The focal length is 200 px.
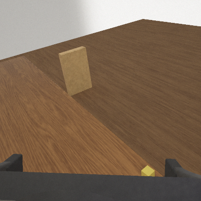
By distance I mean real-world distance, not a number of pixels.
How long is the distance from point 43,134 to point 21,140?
0.268 ft

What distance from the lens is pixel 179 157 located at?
1.611 meters

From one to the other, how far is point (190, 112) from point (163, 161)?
710 millimetres

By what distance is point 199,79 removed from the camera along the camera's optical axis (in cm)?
258.8

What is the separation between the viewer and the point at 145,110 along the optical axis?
2183 mm

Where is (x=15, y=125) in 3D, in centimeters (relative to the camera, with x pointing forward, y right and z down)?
(86.7, -35.8, 10.7)

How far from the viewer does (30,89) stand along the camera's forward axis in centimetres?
114.2

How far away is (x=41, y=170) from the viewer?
64.9cm

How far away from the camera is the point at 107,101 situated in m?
2.420

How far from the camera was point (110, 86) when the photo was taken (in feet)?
8.900

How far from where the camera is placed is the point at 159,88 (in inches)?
99.10

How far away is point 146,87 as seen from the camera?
2.575 metres

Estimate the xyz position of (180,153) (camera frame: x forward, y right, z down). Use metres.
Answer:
(1.646, 0.641, 0.419)

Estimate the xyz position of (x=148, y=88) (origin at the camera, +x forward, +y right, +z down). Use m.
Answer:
(2.549, 0.600, -0.146)
